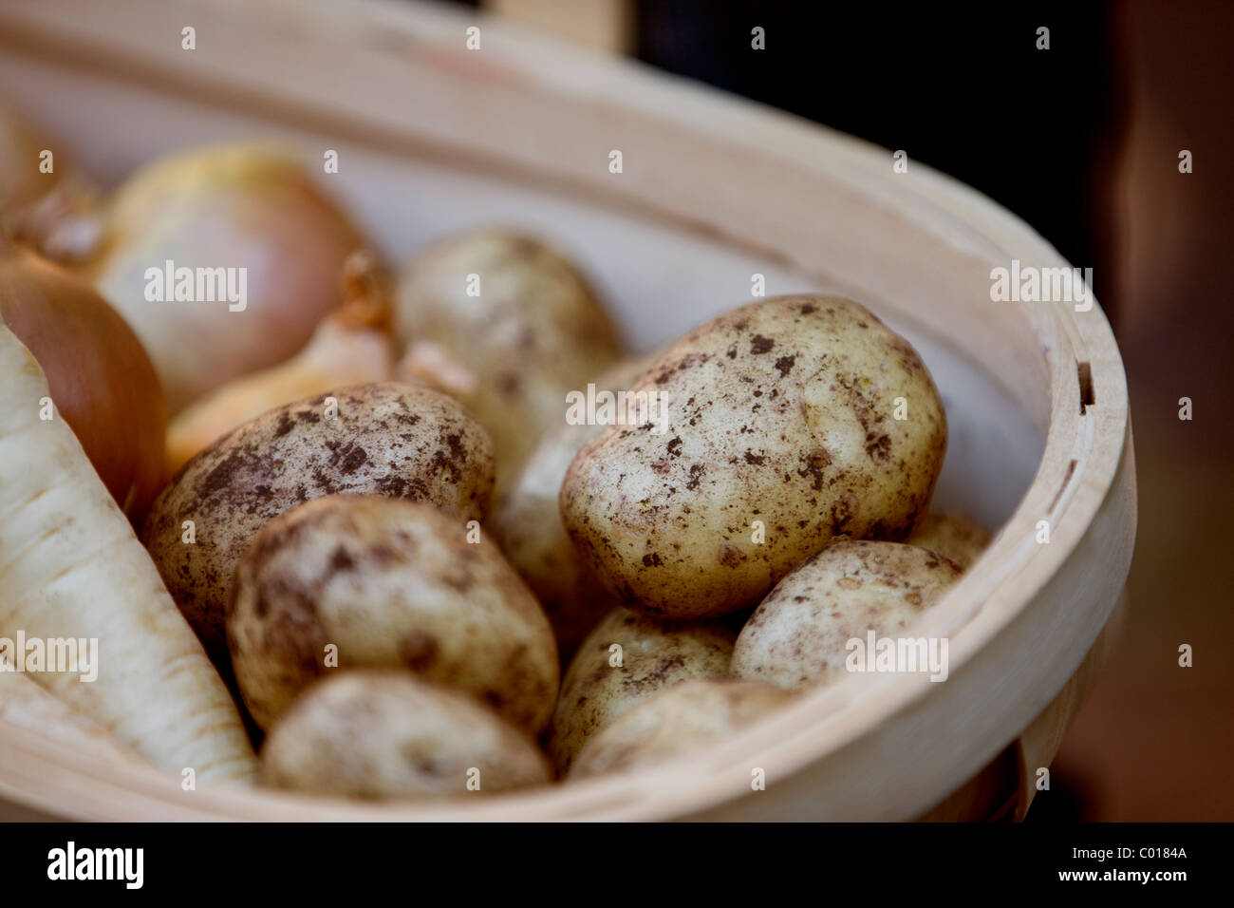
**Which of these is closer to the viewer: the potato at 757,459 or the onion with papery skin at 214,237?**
It looks like the potato is nearer.

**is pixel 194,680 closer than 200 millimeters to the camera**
No.

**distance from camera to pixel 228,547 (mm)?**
Somewhere near 395 millimeters.

